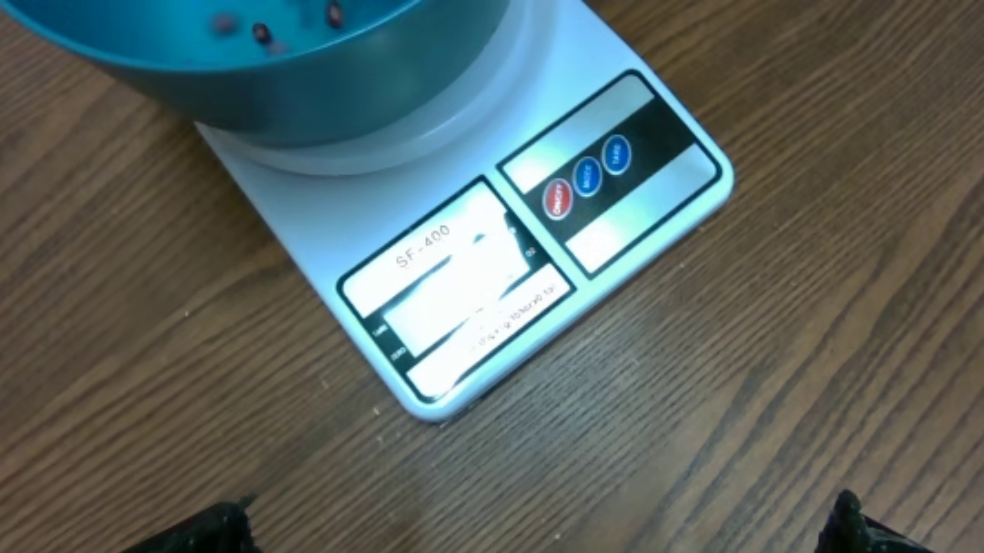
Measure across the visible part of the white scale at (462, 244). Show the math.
Physical size ≈ 15.0 cm
Opposite edges: (311, 284), (623, 42)
Size in pixels = √((623 - 311)² + (284 - 42)²) = 395 px
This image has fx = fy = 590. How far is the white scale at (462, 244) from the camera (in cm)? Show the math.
Distance = focal length × physical size / size in pixels = 590 × 15.0 / 395 = 22.4 cm
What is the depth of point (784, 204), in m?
0.236
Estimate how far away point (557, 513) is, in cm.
20.8
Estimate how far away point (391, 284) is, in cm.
21.1
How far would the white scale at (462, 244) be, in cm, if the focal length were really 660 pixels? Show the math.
Distance = focal length × physical size / size in pixels = 660 × 15.0 / 395 = 25.1 cm
